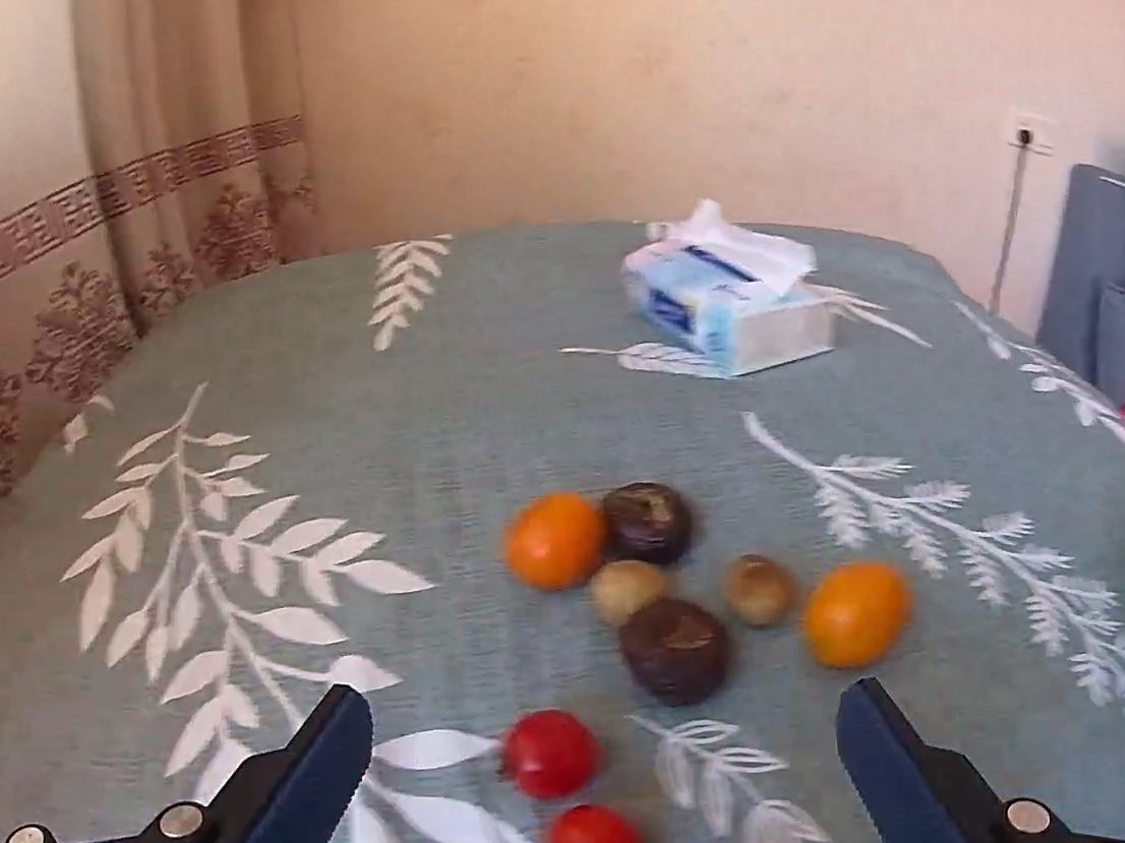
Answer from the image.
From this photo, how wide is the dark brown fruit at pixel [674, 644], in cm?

3.8

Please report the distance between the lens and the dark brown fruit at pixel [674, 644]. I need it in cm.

20.6

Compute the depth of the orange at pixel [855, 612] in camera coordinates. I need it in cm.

20.7

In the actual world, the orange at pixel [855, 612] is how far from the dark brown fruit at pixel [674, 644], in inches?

2.6

